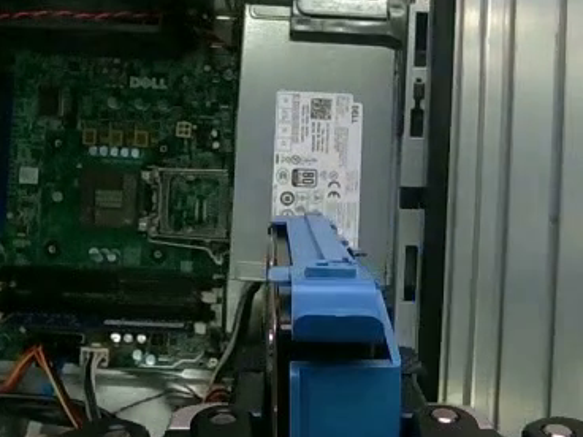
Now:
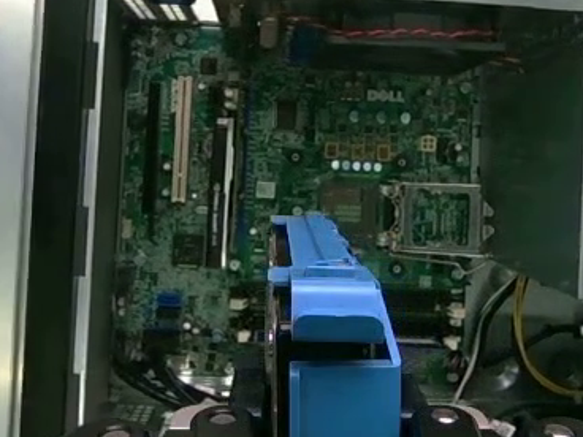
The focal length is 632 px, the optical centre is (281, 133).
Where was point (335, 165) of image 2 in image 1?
[92, 151]
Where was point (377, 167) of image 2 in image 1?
[135, 152]
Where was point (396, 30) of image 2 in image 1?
[41, 13]
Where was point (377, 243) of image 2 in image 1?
[138, 228]
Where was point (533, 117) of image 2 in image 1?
hidden
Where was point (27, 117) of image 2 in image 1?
out of view
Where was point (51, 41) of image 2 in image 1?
out of view
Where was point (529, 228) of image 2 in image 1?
hidden
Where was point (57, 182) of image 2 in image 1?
out of view
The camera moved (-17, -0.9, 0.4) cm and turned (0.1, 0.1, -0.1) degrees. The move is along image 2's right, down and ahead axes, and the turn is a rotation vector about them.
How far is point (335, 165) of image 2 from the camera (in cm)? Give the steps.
Match in image 1: (92, 151)
Lens distortion: small
Without the rotation = (92, 151) rotated by (-0.1, -0.1, 0.1) degrees = (91, 152)
Disparity in x = 91 − 335 = -244 px
Pixels from centre = 91 − 281 = -190 px
Depth = (focal length × move right − pixels from centre × move ahead) / disparity = (632 × (-17) − (-190) × 0.4) / (-244) = (-10744 − (-76)) / (-244) = -10668 / (-244) = 43.7 cm
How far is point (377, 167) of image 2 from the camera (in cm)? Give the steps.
Match in image 1: (135, 152)
Lens distortion: small
Without the rotation = (135, 152) rotated by (-0.1, -0.1, 0.1) degrees = (134, 153)
Disparity in x = 134 − 377 = -243 px
Pixels from centre = 134 − 281 = -147 px
Depth = (focal length × move right − pixels from centre × move ahead) / disparity = (632 × (-17) − (-147) × 0.4) / (-243) = (-10744 − (-58.8)) / (-243) = -10685.2 / (-243) = 44.0 cm
